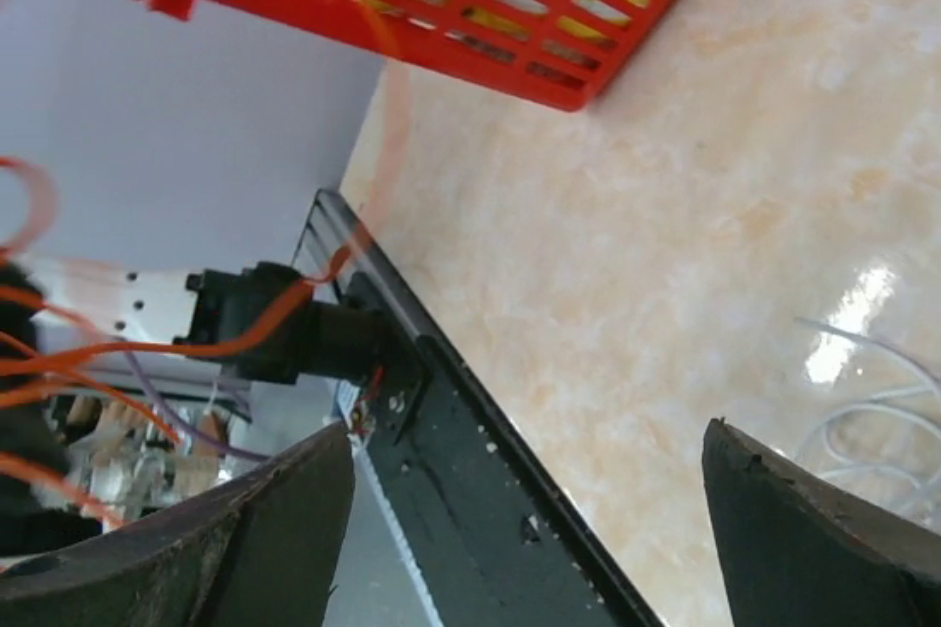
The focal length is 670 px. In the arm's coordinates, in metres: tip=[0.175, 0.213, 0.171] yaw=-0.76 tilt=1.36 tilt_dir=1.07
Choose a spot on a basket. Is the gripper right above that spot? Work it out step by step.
Basket: pixel (533, 16)
Where the gripper would land: (859, 500)
Gap right in the image ≈ -0.087 m
Gap up in the image ≈ 0.244 m
Image right, in the arm's axes = (cos(yaw), sin(yaw)) = (cos(-0.76), sin(-0.76)) = (0.725, -0.689)
Image up, in the arm's axes = (-sin(yaw), cos(yaw)) = (0.689, 0.725)
Move = gap right × image right + gap up × image up = -0.087 × (0.725, -0.689) + 0.244 × (0.689, 0.725) = (0.105, 0.237) m
New position = tip + move = (0.175, 0.213) + (0.105, 0.237) = (0.280, 0.450) m
Distance to move = √(0.105² + 0.237²) = 0.259 m
Lined up (within 0.02 m)? 0.259 ≥ 0.02, so no
